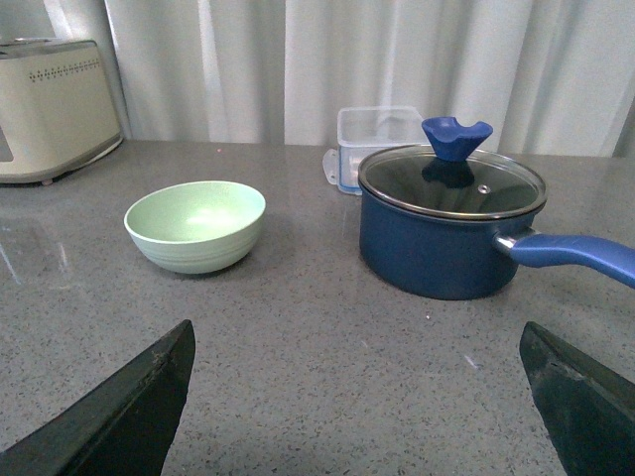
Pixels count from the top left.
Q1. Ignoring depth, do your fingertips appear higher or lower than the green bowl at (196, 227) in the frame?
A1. The fingertips are lower in the frame.

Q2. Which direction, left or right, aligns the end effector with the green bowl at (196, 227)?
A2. Left.

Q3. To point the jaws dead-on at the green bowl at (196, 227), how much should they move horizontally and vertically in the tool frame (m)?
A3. The gripper should go 0.144 m to the left and 0.137 m down.

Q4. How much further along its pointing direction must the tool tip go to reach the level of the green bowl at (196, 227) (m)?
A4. 0.315 m or so.

